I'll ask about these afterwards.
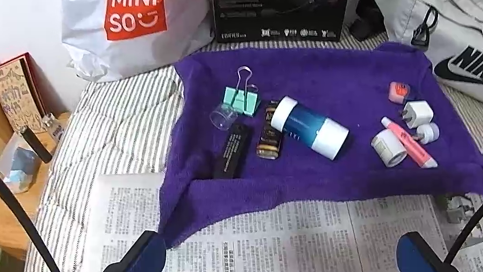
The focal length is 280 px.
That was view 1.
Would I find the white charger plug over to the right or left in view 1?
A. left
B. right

B. right

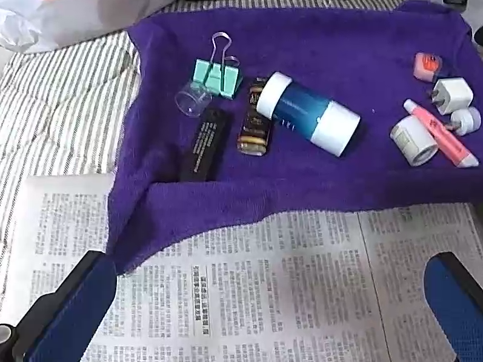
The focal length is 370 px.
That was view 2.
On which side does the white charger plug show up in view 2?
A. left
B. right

B. right

